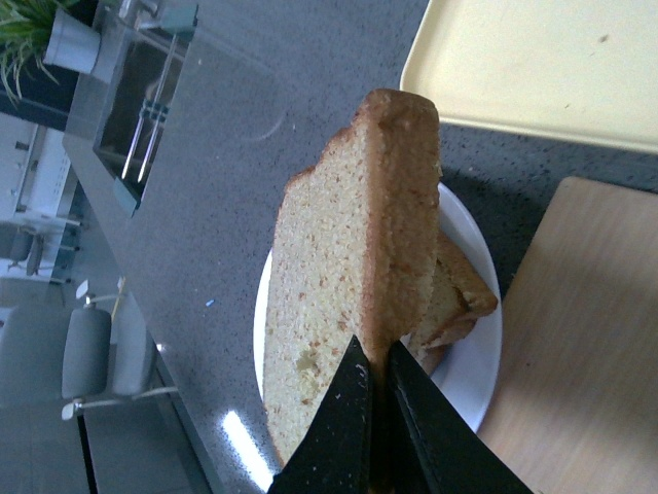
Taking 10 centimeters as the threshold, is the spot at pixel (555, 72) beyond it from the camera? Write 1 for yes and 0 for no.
1
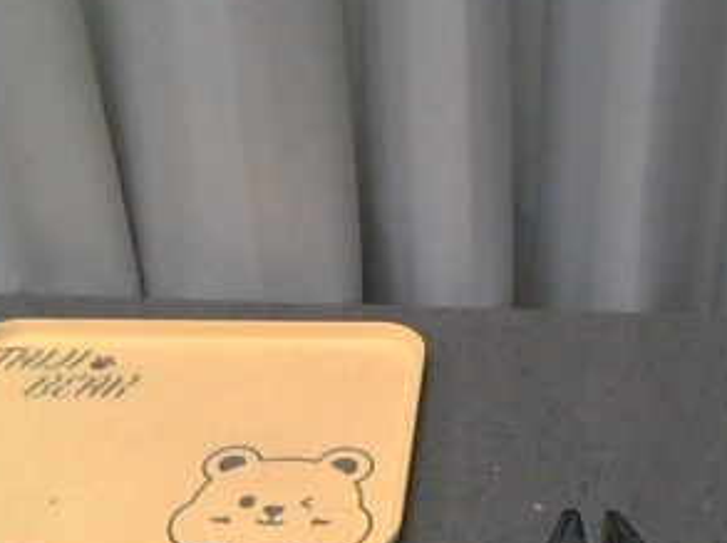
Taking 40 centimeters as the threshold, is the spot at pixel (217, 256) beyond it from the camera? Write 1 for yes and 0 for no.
1
